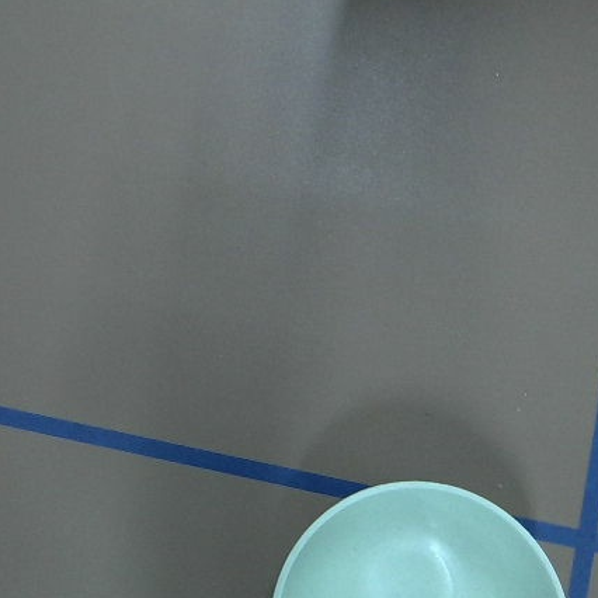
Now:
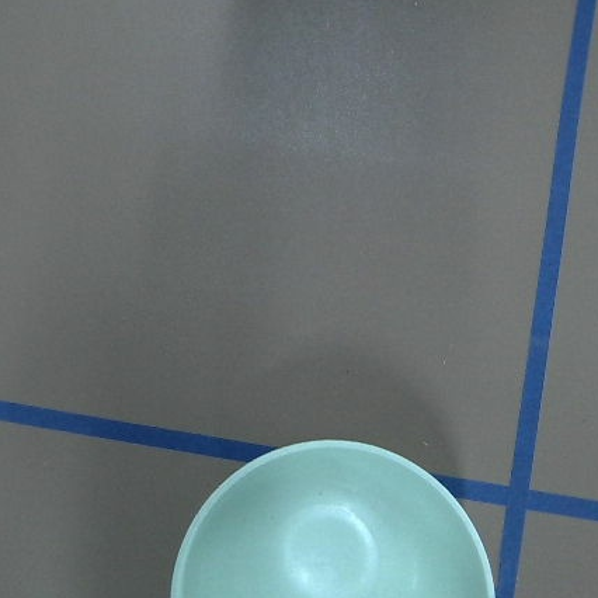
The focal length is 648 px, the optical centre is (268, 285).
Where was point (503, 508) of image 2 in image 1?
[572, 550]
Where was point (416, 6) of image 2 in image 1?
[496, 78]
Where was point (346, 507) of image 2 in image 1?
[424, 542]
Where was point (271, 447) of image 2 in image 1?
[354, 482]
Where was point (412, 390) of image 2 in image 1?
[487, 435]
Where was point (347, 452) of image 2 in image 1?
[432, 493]
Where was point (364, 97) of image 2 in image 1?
[446, 161]
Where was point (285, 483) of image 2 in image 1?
[371, 518]
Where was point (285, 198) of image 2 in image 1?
[372, 253]
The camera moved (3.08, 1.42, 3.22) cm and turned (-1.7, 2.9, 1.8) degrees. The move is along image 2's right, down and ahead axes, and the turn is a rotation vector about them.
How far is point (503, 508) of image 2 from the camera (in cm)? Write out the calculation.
Same point in image 1: (572, 550)
Lens distortion: small
Without the rotation = (572, 550) rotated by (1.7, -2.9, -1.8) degrees = (537, 513)
Parallax in x = 537 - 503 = 34 px
Pixels from centre = 537 - 268 = 269 px
Depth = (focal length × move right - pixels from centre × move ahead) / parallax = (648 × 3.08 - 269 × 3.22) / 34 = (1995.84 - 866.18) / 34 = 1129.66 / 34 = 33.2 cm
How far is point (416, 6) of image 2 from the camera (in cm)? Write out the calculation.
Same point in image 1: (496, 78)
Lens distortion: small
Without the rotation = (496, 78) rotated by (1.7, -2.9, -1.8) degrees = (455, 54)
Parallax in y = 54 - 6 = 48 px
Pixels from centre = 54 - 285 = -231 px
Depth = (focal length × move down - pixels from centre × move ahead) / parallax = (648 × 1.42 - (-231) × 3.22) / 48 = (920.16 - (-743.82)) / 48 = 1663.98 / 48 = 34.7 cm
